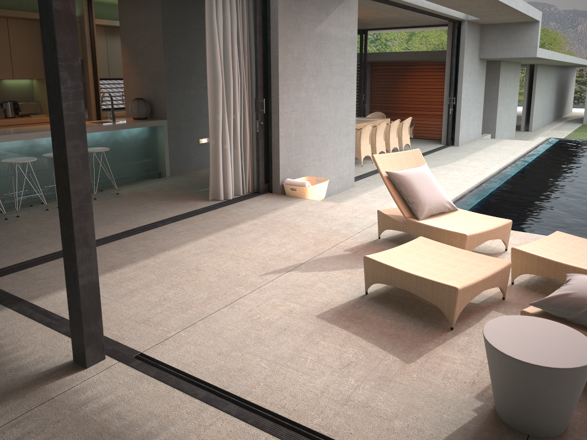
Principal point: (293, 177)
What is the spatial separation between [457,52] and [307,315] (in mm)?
11659

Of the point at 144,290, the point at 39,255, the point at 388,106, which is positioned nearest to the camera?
the point at 144,290

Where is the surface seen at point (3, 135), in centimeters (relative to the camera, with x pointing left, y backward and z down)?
(337, -589, -49)

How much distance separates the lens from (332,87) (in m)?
7.75

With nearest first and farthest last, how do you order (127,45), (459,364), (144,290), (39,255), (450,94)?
(459,364) → (144,290) → (39,255) → (127,45) → (450,94)

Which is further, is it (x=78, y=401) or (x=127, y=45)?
(x=127, y=45)

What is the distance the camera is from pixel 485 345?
7.73ft

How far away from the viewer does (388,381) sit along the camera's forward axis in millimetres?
2669

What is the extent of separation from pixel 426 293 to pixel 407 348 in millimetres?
445

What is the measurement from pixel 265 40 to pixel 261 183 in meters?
1.88

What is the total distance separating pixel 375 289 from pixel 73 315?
2118mm

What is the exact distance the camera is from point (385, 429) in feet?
7.57

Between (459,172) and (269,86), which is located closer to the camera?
(269,86)

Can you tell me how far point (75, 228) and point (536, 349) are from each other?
2.29 metres

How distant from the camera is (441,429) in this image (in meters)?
2.31

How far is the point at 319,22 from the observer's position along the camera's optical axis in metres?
7.24

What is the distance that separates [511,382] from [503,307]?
138 cm

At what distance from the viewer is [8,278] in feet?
13.3

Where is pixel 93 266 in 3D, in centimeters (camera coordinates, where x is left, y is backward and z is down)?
(108, -273, 48)

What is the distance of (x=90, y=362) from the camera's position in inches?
109

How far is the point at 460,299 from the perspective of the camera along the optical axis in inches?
125

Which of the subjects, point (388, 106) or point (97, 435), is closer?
point (97, 435)

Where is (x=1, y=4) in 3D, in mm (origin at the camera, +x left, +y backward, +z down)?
(4737, -8216, -2811)
